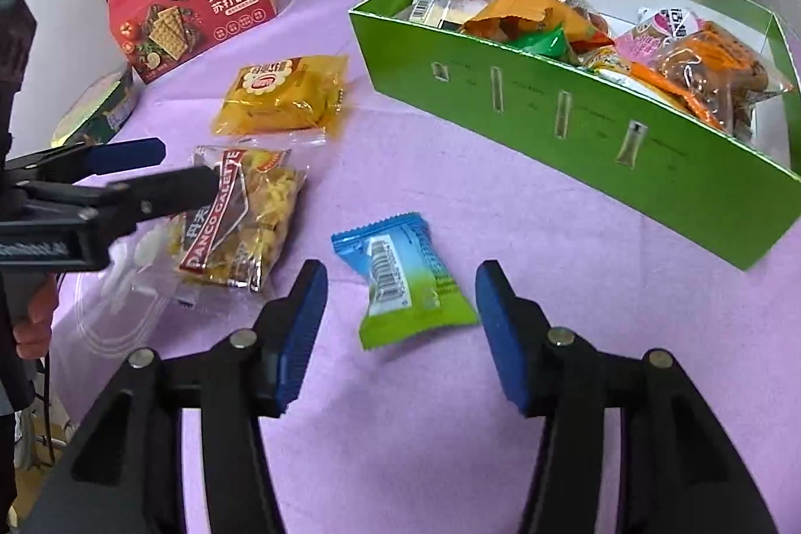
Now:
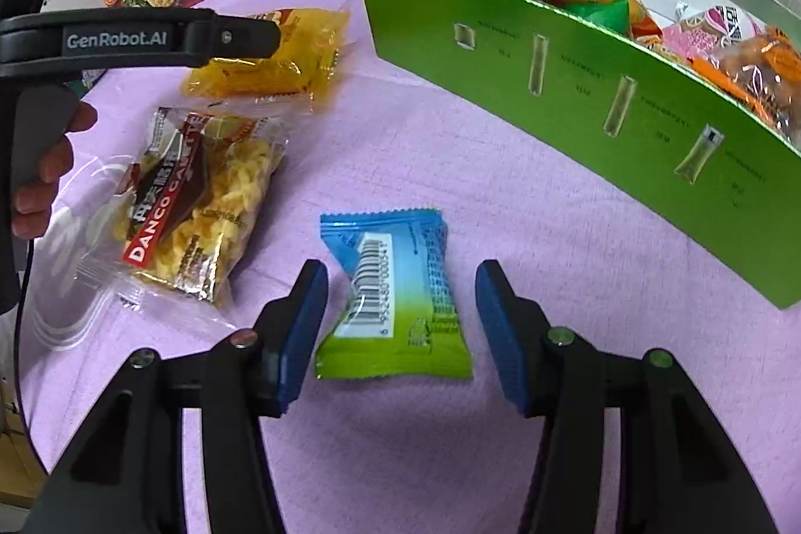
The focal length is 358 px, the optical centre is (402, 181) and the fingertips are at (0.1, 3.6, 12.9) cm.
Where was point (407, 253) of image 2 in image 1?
[405, 245]
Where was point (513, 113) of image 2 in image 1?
[485, 128]
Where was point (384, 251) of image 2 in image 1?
[388, 246]
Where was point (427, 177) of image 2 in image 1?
[421, 186]
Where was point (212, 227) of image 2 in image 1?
[254, 236]
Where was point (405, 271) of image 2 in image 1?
[407, 257]
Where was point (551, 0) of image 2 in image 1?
[511, 30]
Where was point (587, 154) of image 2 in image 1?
[546, 154]
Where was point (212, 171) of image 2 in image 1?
[251, 194]
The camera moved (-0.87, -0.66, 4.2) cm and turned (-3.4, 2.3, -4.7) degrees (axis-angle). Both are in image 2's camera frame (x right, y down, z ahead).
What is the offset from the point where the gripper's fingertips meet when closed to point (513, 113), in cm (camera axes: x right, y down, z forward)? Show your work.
In image 1: (485, 128)
Lens distortion: too large to triangulate
Depth ≈ 16.3 cm
Right of the camera ≈ 5.3 cm
Down from the camera ≈ -3.2 cm
From the fingertips = (right, down, depth) − fingertips = (5.3, -3.2, 16.3) − (0.1, 3.6, 12.9) = (5.2, -6.8, 3.4) cm
Between the fingers? no
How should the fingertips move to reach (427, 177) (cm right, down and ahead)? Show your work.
In image 1: (421, 186)
Lens distortion: small
Without the rotation = (421, 186) rotated by (3.4, -2.3, 4.7) degrees = (407, 166)
Disparity in x = 407 − 427 = -20 px
Pixels from centre = 407 − 402 = 5 px
Depth = (focal length × move right − pixels from centre × move ahead) ÷ disparity = (358 × (-0.87) − 5 × 4.2) ÷ (-20) = (-311.46 − 21) ÷ (-20) = -332.46 ÷ (-20) = 16.6 cm
Right of the camera = (x − centre x) × depth ÷ focal length = (427 − 402) × 16.6 ÷ 358 = 1.2 cm
Down from the camera = (y − centre y) × depth ÷ focal length = (177 − 181) × 16.6 ÷ 358 = -0.2 cm
From the fingertips = (right, down, depth) − fingertips = (1.2, -0.2, 16.6) − (0.1, 3.6, 12.9) = (1.1, -3.8, 3.7) cm
Between the fingers? no
